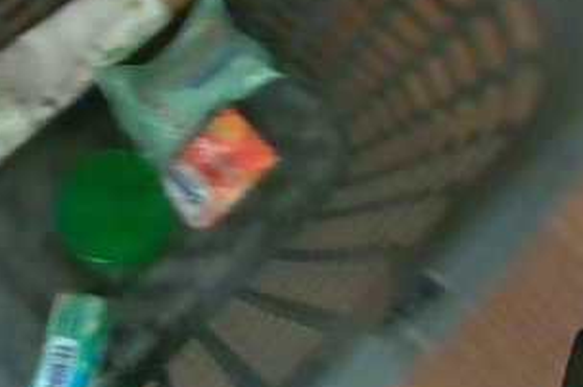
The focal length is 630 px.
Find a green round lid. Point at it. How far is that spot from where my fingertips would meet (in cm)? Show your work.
Where the fingertips would meet: pixel (256, 368), depth ~ 9.5 cm
Green round lid: pixel (114, 207), depth ~ 35.2 cm
Forward = object depth - fingertip depth = 35.2 - 9.5 = 25.7 cm
Right of the fingertips ~ -8.3 cm
Down from the fingertips ~ 0.0 cm
Total distance = sqrt(forward**2 + right**2 + down**2) = sqrt(25.7**2 + (-8.3)**2 + 0.0**2) = 27.0 cm
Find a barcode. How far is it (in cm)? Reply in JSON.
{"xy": [62, 349], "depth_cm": 35.7}
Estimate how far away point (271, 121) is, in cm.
46.1
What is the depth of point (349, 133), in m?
0.450
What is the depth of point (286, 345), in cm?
24.8
